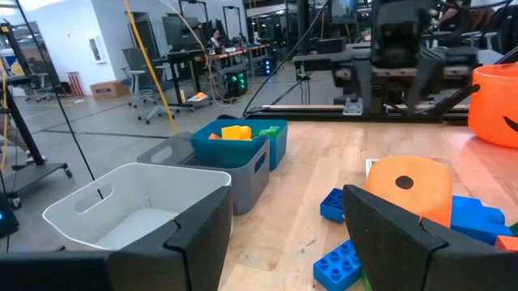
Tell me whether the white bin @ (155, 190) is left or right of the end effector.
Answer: left
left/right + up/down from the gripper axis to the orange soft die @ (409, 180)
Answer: To center the orange soft die @ (409, 180) on the tool axis, the gripper moves 143 mm to the right and 69 mm down.
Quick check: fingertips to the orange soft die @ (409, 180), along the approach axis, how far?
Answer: The orange soft die @ (409, 180) is 147 mm ahead.
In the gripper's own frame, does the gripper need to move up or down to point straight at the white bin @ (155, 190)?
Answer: In the gripper's own frame, the vertical direction toward the white bin @ (155, 190) is down.
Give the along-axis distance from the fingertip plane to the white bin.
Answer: That'd be 262 mm.
